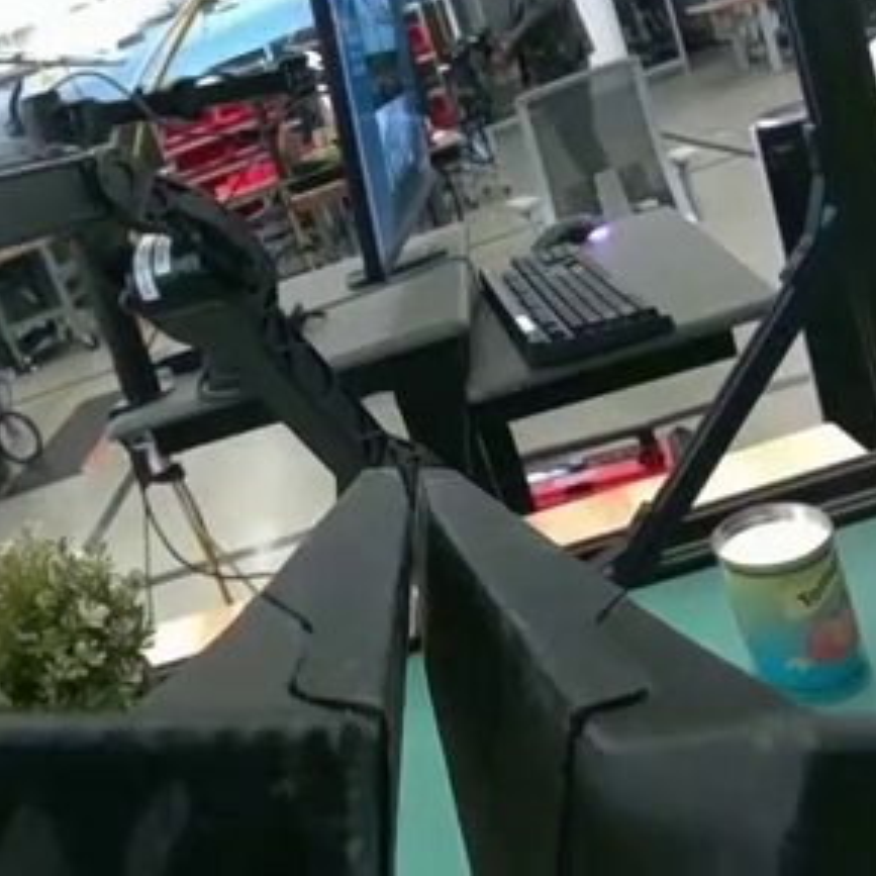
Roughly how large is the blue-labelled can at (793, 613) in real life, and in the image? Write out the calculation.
Real span ~ 11.0 cm
Edges: (765, 508), (816, 695)
Apparent span = sqrt((816 - 765)**2 + (695 - 508)**2) = 194 px
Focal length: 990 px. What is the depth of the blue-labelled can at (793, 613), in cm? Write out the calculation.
Distance = focal length * real span / apparent span = 990 * 11.0 / 194 = 56.1 cm
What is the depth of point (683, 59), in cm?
493.8
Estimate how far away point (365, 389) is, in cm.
114.6
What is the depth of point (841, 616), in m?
0.567
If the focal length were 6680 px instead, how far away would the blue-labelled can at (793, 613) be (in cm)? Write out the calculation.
Distance = focal length * real span / apparent span = 6680 * 11.0 / 194 = 378.8 cm
